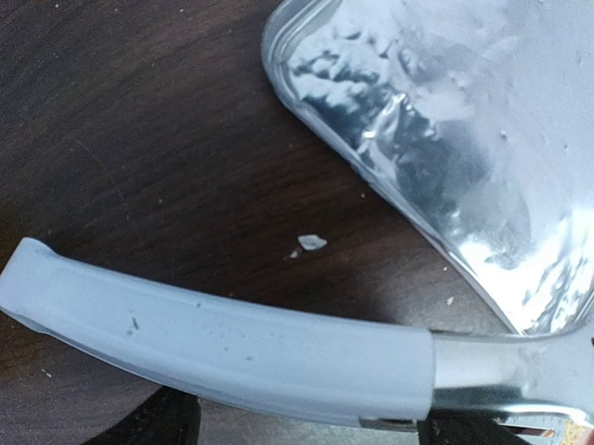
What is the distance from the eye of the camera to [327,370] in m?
0.07

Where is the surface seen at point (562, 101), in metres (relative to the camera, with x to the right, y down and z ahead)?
(0.109, -0.055, 0.093)

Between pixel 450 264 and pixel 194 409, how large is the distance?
101 millimetres

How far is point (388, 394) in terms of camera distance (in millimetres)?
65

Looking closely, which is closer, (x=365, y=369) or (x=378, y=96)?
(x=365, y=369)

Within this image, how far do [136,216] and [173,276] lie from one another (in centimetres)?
2.3

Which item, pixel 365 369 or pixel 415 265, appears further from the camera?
pixel 415 265

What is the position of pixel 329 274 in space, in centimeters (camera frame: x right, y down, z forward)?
(0.7, 1.3, 9.7)

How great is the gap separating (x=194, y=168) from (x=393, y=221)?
0.06m

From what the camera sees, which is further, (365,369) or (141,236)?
(141,236)

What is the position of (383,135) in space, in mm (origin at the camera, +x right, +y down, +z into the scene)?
(24, -29, 89)

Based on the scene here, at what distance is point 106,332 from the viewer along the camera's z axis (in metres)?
0.07

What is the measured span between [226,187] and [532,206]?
11.0 cm

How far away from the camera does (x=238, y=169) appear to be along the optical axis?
9.0 centimetres

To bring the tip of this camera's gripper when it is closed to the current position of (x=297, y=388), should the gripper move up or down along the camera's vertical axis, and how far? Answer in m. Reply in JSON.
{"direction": "up", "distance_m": 0.017}

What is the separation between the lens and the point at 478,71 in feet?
0.29

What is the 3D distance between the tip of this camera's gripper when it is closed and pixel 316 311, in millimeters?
28

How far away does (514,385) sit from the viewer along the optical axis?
68 millimetres

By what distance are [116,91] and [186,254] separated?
0.197 ft

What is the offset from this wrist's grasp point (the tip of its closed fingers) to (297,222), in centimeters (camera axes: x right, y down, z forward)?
(-0.3, -5.6, 0.1)

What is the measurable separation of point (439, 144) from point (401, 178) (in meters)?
0.02

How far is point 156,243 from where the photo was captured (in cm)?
9.1

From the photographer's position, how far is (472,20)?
3.38 inches

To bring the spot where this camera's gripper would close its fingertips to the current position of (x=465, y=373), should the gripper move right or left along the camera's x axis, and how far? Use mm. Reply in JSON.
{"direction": "right", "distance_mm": 41}

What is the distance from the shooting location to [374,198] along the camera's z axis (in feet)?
0.31
